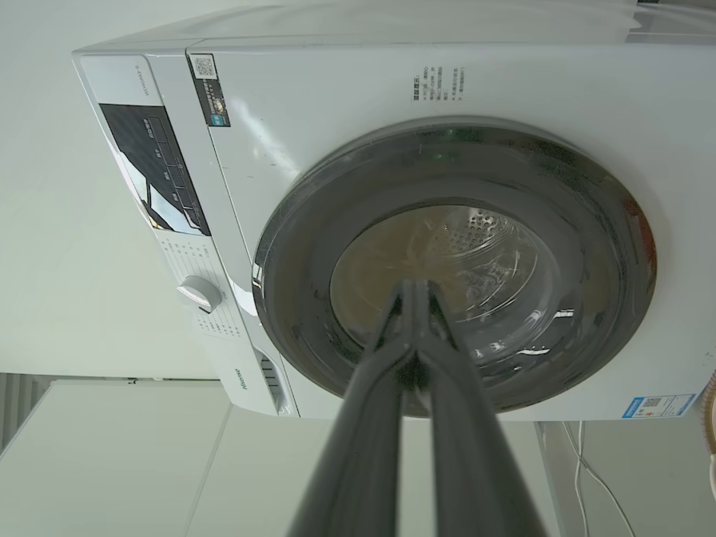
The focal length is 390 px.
Seen from the camera, pixel (407, 47) lies at a depth of 340 mm.
Along the camera's viewing axis, pixel (324, 97) is 376 mm out.
Of the two, pixel (468, 218) and pixel (642, 462), the one nearest the camera is pixel (468, 218).
Checking pixel (564, 292) against pixel (29, 298), the farther from the camera turns out to be pixel (29, 298).
Pixel (134, 101) sits 411 mm from the camera.
